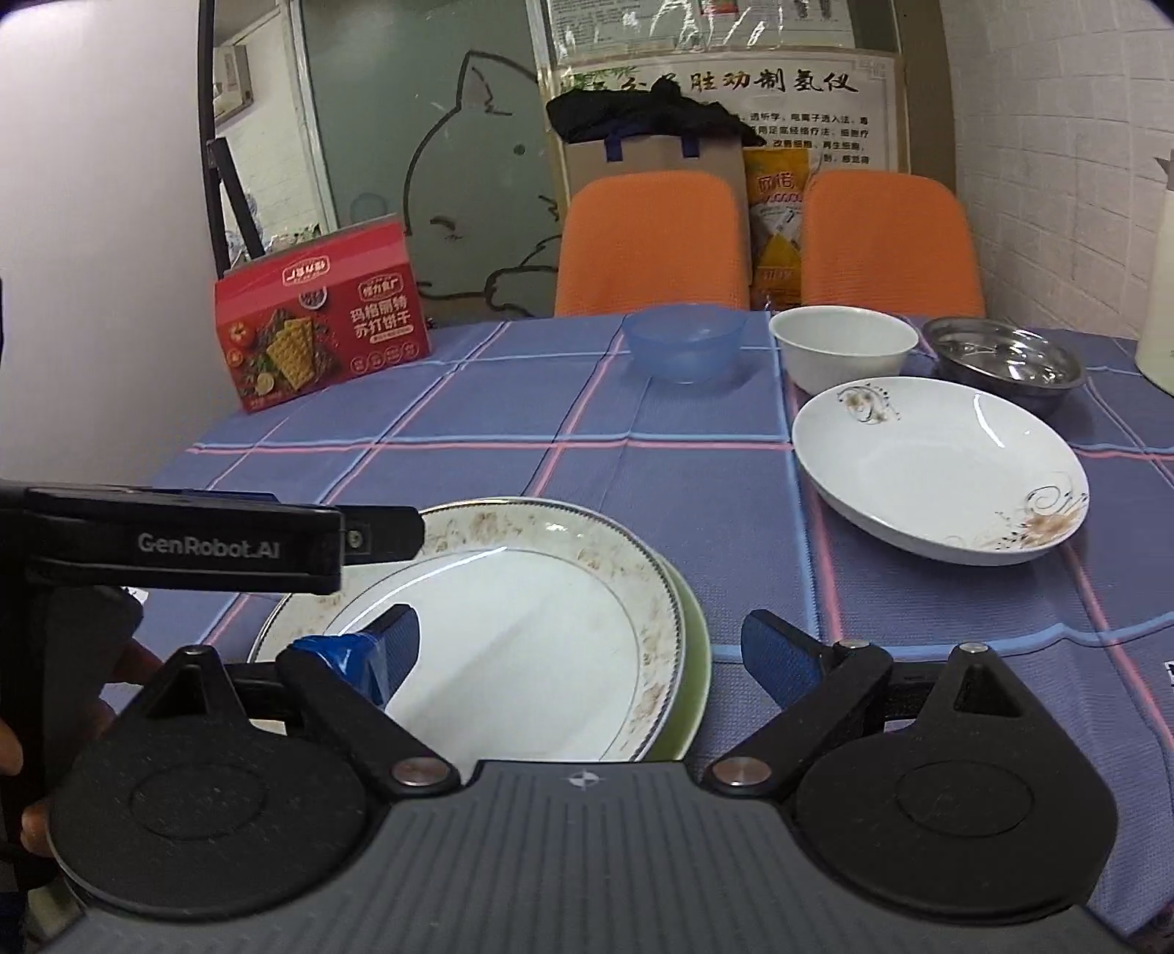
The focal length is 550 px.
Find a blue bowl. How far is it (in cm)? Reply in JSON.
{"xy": [674, 352], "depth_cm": 39.2}
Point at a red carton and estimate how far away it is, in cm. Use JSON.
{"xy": [312, 316], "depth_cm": 50.8}
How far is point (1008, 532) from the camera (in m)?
0.22
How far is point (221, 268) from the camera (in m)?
0.65
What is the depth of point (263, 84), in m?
1.33
